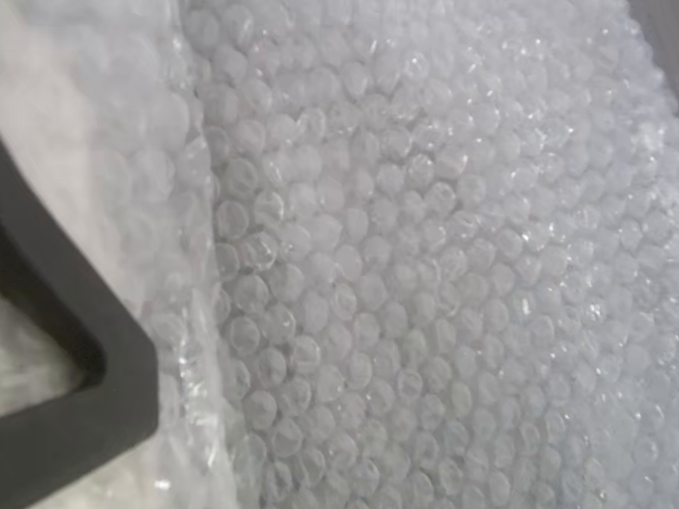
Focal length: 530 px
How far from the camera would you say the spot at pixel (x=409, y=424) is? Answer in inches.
5.7 inches
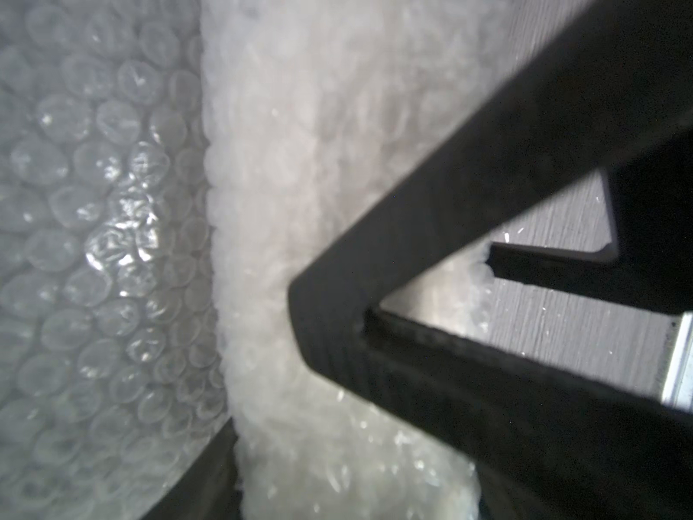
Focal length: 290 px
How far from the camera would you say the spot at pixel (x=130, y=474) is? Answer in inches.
3.6 inches
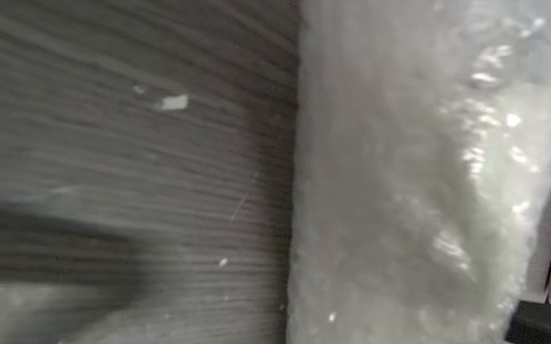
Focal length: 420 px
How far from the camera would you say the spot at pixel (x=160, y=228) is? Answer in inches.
4.2 inches
